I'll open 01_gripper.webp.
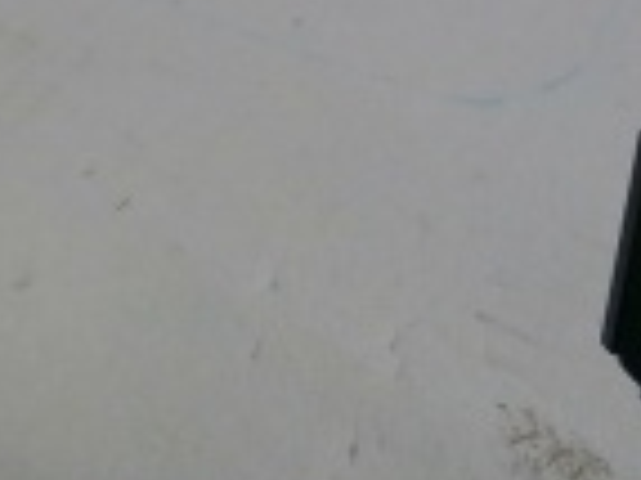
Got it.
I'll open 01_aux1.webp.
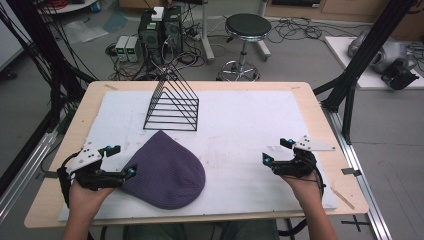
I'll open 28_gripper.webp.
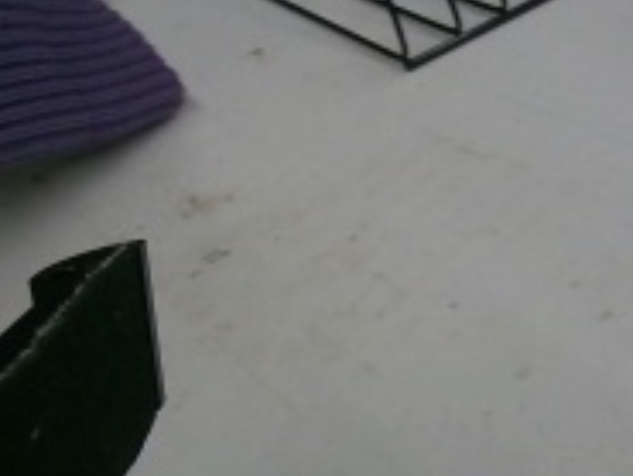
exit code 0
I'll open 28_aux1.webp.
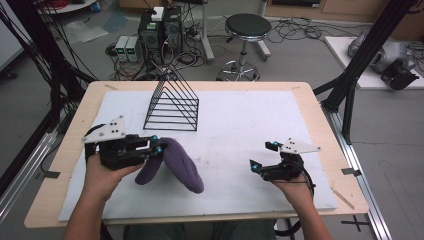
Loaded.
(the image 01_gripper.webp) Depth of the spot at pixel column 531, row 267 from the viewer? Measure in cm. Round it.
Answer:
23 centimeters
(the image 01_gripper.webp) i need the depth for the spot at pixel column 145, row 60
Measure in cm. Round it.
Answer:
27 centimeters
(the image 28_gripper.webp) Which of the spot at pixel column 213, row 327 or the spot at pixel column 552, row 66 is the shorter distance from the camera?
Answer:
The spot at pixel column 213, row 327
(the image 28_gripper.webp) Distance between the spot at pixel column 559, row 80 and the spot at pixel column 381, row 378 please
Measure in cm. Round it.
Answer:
17 centimeters
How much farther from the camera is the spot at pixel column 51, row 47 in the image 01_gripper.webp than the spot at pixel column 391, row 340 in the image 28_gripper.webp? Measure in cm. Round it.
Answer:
6 centimeters
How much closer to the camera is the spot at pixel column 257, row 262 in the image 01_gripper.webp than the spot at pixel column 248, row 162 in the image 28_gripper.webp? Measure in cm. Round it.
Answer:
7 centimeters
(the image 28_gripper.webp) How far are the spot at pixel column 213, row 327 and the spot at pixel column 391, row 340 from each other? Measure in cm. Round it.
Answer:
6 centimeters
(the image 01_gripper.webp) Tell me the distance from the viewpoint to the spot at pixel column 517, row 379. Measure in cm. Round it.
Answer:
21 centimeters
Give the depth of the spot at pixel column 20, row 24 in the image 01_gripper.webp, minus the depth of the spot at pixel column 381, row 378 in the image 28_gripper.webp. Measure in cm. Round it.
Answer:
8 centimeters
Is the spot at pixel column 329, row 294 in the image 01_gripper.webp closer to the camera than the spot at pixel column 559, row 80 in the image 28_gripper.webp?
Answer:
Yep
